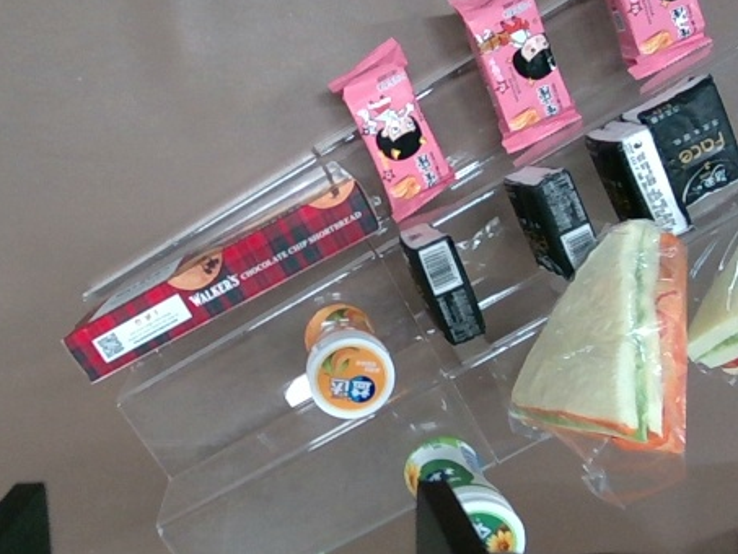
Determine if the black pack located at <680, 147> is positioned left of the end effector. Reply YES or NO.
NO.
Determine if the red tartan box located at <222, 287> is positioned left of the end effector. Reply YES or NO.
YES.
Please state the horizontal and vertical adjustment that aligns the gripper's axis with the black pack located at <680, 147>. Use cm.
27.1cm right, 10.1cm up.
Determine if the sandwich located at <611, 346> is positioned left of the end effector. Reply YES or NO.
NO.
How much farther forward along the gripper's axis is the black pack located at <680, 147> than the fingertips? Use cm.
Approximately 26.8cm.
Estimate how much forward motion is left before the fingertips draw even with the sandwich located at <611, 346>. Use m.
0.179m.
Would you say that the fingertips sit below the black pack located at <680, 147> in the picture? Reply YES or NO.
YES.
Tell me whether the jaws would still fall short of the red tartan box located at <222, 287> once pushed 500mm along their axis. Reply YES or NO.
NO.
